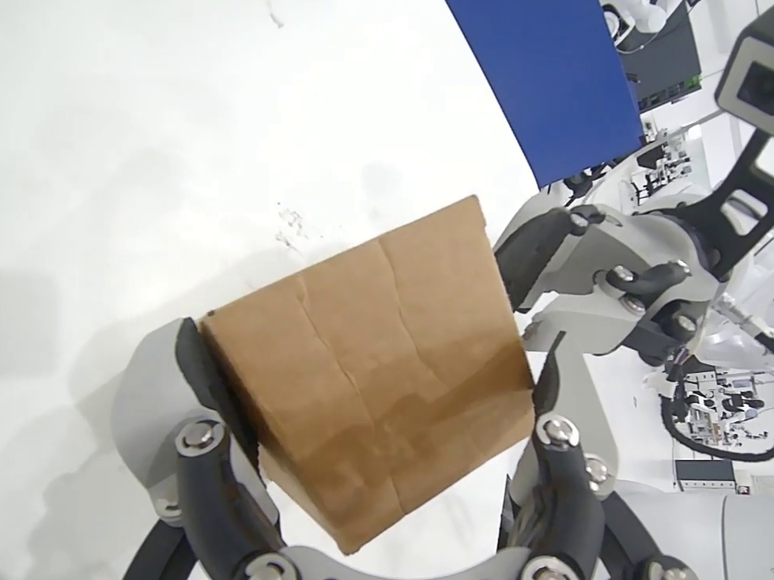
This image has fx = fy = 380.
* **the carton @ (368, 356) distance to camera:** 10.5 cm.
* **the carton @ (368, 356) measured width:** 8.3 cm.
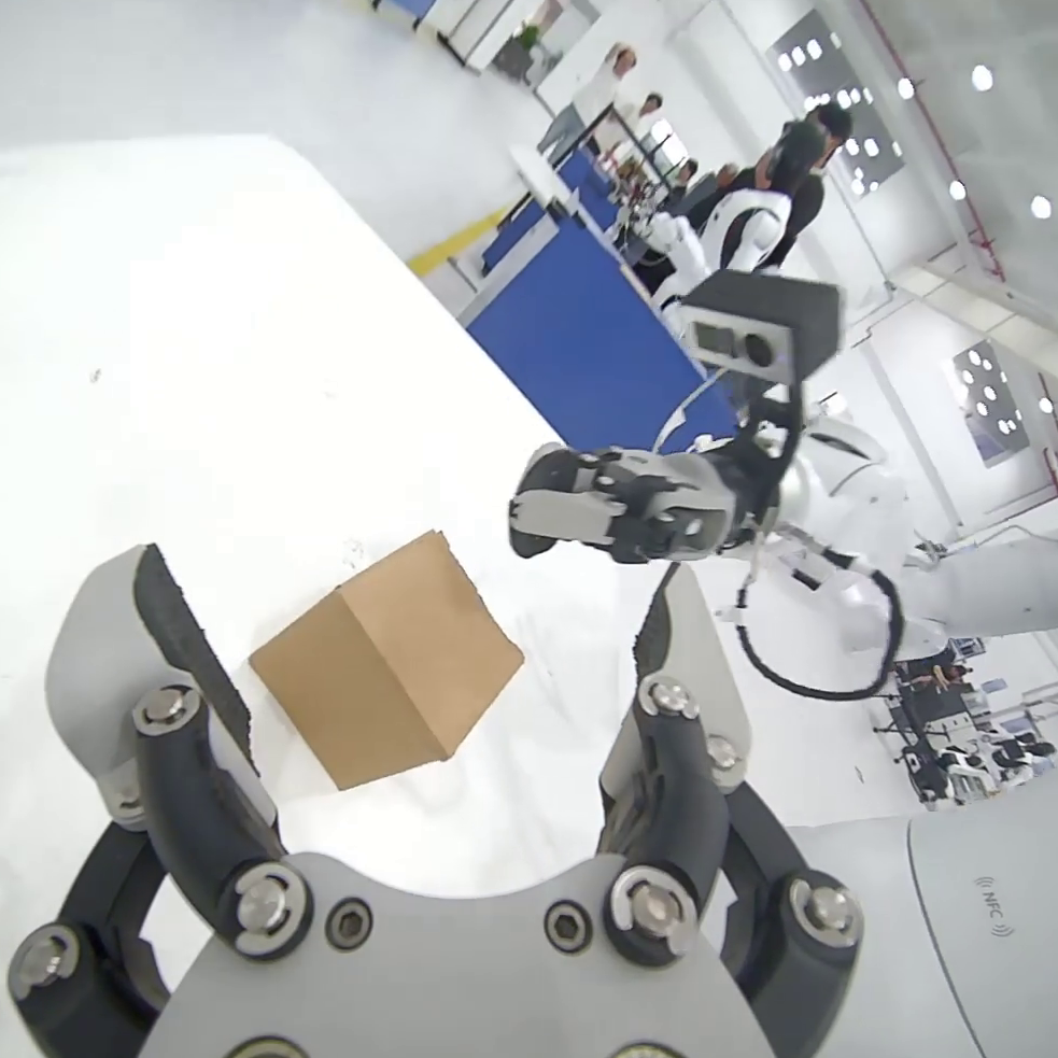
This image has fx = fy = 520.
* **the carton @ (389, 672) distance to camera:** 20.5 cm.
